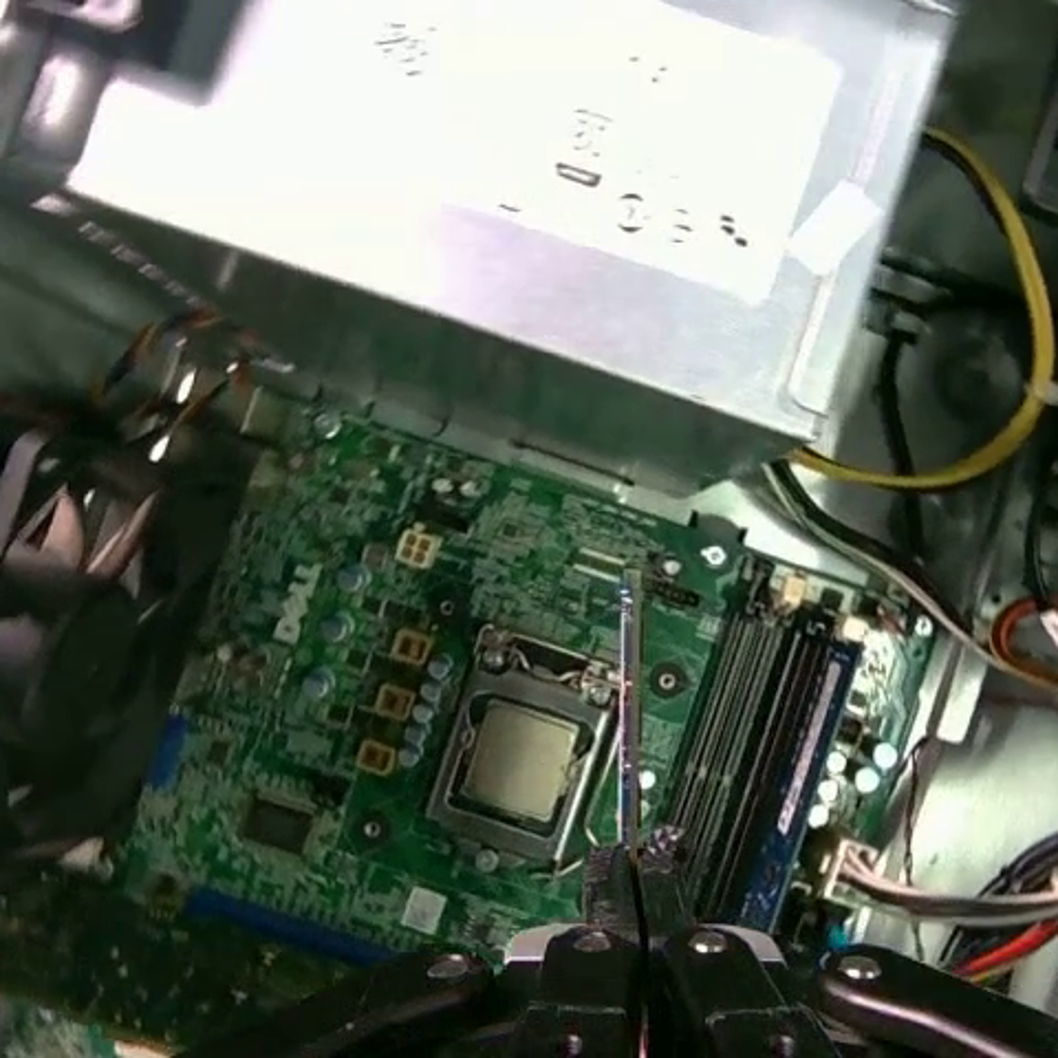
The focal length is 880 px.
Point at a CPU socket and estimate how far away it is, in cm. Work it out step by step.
Location: (530, 737)
Edge pixels: (484, 844), (555, 674)
Size in the image = sqrt((555 - 484)^2 + (844 - 674)^2) = 184 px
Physical size: about 5.9 cm
Depth = focal length * physical size / size in the image = 880 * 5.9 / 184 = 28.2 cm
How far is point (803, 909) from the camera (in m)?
0.270
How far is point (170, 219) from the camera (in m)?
0.142
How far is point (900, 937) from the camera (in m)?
0.284
